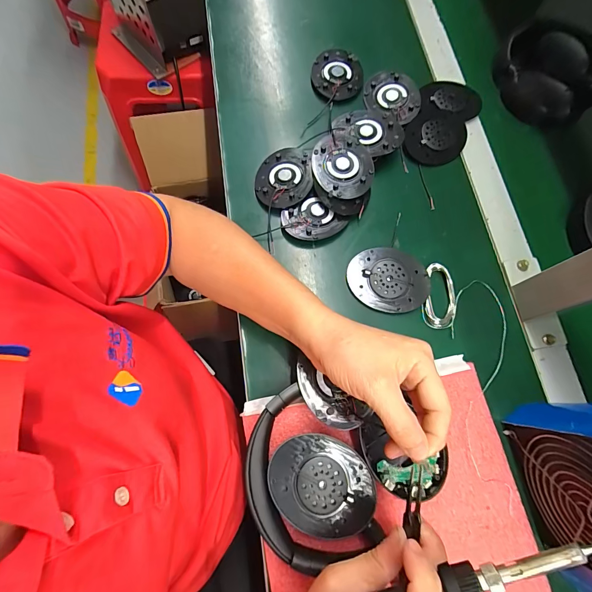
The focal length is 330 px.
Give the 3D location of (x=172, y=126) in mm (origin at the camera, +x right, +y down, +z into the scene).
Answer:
(-299, -409, 791)

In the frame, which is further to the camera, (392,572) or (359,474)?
(359,474)

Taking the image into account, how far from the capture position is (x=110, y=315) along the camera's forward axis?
0.259 meters

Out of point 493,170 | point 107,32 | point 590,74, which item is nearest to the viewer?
point 493,170

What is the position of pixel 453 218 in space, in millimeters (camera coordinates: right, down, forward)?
(186, -92, 387)

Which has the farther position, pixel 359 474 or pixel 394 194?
pixel 394 194

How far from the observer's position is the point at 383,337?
0.237 meters

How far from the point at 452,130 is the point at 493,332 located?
0.824 ft

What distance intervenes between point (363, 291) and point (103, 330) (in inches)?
9.53

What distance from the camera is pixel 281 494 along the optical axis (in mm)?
269

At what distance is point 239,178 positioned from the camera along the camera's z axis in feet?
1.298

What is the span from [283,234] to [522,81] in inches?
15.24

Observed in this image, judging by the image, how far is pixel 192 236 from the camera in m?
0.311

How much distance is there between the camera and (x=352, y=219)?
0.372 meters

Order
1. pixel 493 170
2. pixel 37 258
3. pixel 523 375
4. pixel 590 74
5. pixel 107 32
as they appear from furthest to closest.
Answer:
pixel 107 32, pixel 590 74, pixel 493 170, pixel 523 375, pixel 37 258

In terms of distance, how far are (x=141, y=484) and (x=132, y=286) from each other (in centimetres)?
15.7

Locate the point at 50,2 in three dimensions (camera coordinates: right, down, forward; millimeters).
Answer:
(-878, -1051, 1176)

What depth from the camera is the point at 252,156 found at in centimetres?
40.1

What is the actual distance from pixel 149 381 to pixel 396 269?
261mm

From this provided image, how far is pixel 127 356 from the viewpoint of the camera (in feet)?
0.848

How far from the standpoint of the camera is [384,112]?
0.410 metres

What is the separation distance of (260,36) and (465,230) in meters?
0.380

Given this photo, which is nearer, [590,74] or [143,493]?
[143,493]
